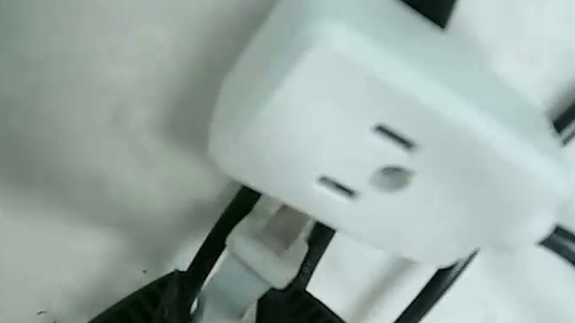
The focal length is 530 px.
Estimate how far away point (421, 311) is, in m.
0.130
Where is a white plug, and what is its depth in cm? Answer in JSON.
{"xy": [356, 116], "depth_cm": 7.6}
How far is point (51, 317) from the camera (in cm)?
15.6
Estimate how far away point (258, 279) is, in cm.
11.9
